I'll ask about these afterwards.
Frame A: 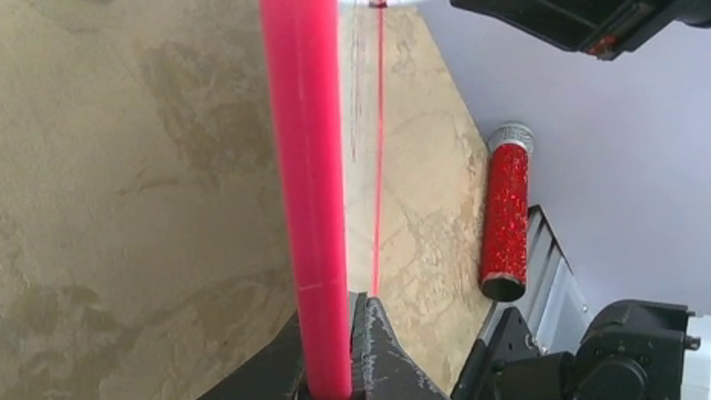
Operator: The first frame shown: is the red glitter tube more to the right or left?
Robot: right
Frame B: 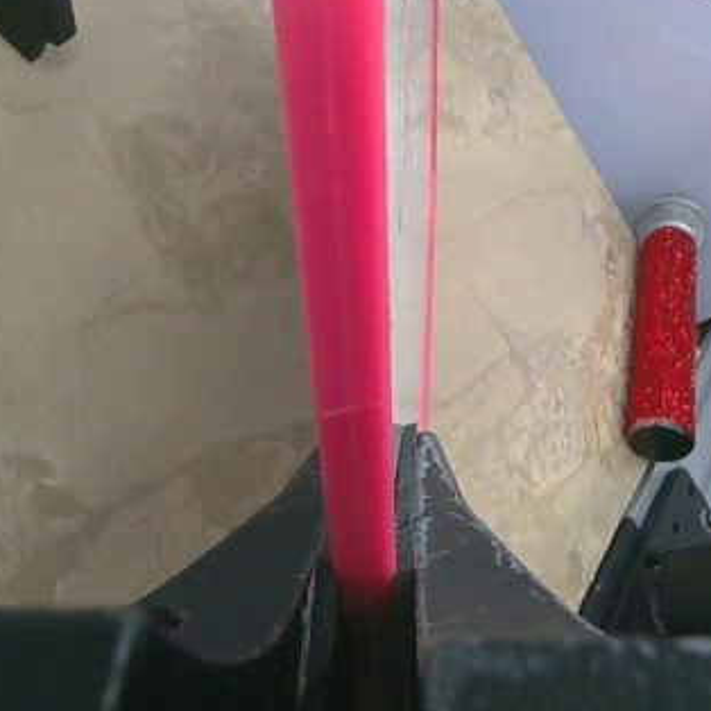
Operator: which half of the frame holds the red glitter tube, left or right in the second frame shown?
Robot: right
